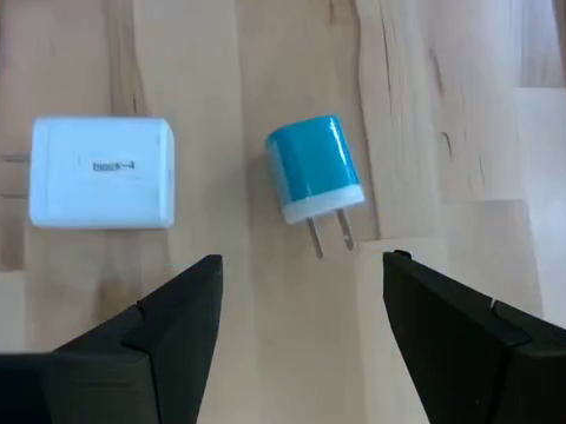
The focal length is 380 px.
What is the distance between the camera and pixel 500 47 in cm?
19.4

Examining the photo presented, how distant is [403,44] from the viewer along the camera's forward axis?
0.18 metres

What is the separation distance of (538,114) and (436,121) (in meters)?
0.06

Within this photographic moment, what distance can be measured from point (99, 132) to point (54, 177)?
0.02 meters

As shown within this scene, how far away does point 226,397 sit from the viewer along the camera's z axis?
6.18 inches

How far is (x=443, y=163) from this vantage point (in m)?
0.18

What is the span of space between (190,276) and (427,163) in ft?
0.44

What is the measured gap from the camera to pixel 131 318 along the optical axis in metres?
0.07

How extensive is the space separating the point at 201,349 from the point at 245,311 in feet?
0.26

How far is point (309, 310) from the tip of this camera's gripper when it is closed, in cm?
6.2

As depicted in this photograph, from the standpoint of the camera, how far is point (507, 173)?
18.8cm

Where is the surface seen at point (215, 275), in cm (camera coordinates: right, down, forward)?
(-1.6, 1.5, 9.3)

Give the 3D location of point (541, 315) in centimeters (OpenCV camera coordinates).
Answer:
(12.3, 4.9, 18.4)

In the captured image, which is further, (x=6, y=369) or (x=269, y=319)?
(x=269, y=319)

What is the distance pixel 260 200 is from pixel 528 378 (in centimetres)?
12.4

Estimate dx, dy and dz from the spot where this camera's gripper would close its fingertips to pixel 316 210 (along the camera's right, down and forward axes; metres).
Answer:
(0.004, -0.019, 0.031)

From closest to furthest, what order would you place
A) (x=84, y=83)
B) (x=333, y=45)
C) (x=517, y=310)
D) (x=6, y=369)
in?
(x=6, y=369) → (x=517, y=310) → (x=84, y=83) → (x=333, y=45)

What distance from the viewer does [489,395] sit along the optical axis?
6.3 cm

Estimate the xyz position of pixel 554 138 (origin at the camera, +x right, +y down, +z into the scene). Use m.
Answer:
(0.137, -0.037, 0.194)

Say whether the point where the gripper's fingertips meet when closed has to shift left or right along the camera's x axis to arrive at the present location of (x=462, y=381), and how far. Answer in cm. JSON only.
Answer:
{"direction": "right", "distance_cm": 2.5}

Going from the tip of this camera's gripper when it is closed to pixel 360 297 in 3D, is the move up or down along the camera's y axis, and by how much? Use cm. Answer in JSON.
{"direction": "down", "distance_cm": 2.0}

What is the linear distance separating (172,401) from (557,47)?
0.788ft

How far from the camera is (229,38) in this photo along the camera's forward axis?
6.76 inches

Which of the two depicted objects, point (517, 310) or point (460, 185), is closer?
point (517, 310)

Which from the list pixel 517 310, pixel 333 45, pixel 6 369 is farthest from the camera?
pixel 333 45

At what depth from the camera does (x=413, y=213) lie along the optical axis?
7.01 inches

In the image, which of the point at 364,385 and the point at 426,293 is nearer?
the point at 426,293
